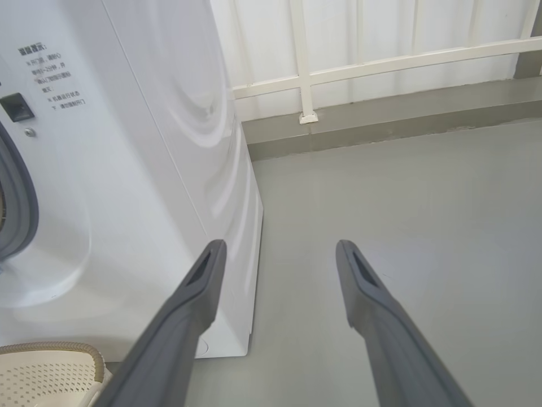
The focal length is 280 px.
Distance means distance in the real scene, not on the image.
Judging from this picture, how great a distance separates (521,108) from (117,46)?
118.6 centimetres

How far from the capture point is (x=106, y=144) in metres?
0.226

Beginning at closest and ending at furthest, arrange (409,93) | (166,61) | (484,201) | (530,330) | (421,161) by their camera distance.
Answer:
(166,61) → (530,330) → (484,201) → (421,161) → (409,93)

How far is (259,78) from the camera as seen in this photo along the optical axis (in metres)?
0.991

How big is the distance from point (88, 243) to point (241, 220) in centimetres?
28.2

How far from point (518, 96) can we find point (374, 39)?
0.531 m

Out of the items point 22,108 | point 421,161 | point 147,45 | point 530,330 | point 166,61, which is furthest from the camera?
point 421,161

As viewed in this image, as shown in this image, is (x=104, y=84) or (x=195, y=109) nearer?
(x=104, y=84)

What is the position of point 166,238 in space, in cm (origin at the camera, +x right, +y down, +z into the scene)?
(-10.9, 3.7, 29.1)

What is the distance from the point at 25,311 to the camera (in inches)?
15.49

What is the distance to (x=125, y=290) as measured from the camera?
35.1cm

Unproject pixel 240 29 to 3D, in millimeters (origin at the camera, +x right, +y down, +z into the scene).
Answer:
(-100, -571, 900)

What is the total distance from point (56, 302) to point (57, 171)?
218 mm

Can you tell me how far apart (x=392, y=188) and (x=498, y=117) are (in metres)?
0.515

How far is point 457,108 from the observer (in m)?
0.918

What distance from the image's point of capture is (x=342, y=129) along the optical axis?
95.8cm

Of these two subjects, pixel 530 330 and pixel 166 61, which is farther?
pixel 530 330

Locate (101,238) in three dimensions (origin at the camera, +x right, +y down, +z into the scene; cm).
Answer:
(-18.0, 3.8, 29.3)

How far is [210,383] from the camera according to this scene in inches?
18.23

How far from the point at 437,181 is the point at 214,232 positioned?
0.655 meters

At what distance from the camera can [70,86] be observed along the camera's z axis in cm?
19.8

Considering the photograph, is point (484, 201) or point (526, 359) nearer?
point (526, 359)

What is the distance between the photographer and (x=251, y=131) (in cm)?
108.0
